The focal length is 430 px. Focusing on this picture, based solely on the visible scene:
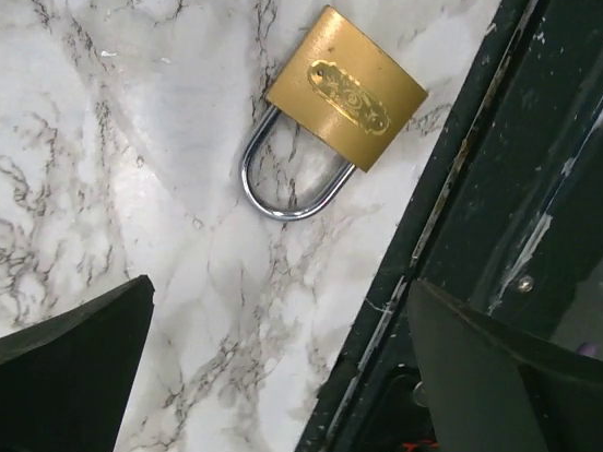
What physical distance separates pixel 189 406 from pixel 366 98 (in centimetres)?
22.8

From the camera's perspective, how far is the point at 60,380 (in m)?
0.092

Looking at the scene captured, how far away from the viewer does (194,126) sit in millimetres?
215

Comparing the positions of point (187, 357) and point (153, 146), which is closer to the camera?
point (153, 146)

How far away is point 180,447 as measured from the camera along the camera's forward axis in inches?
11.81

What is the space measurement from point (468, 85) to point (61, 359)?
0.230 m

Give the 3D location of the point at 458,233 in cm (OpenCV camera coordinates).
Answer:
(9.8, 0.5, 26.9)

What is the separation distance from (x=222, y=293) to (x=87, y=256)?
0.254ft

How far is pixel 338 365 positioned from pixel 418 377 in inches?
2.54

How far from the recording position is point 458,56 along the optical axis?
223 millimetres

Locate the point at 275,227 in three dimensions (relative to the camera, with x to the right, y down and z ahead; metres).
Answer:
(-0.015, 0.001, 0.245)

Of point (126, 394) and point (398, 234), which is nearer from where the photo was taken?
point (126, 394)

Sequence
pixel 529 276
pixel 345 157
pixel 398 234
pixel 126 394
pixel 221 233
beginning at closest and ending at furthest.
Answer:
pixel 126 394 < pixel 345 157 < pixel 221 233 < pixel 398 234 < pixel 529 276

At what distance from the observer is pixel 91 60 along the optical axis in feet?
0.642

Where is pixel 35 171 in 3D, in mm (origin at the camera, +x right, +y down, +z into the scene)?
(-132, -27, 210)

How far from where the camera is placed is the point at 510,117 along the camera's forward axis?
0.801 ft

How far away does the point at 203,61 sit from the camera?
20.4 centimetres

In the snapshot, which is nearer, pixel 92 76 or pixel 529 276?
pixel 92 76

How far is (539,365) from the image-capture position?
76 mm

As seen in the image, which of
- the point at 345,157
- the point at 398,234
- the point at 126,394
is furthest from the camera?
the point at 398,234

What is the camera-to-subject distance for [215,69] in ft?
0.677

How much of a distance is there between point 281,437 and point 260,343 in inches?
3.54

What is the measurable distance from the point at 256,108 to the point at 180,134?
0.132 feet
